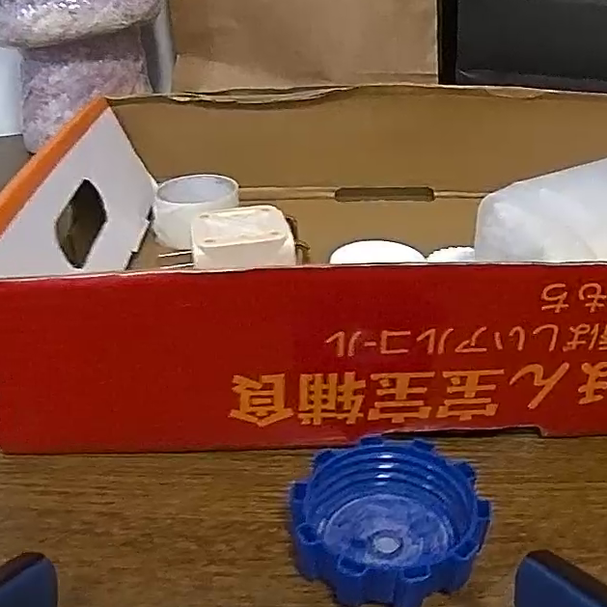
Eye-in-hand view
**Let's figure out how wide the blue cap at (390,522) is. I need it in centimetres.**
5.2

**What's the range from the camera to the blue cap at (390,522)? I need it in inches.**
7.8

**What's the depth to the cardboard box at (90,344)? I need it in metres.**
0.212

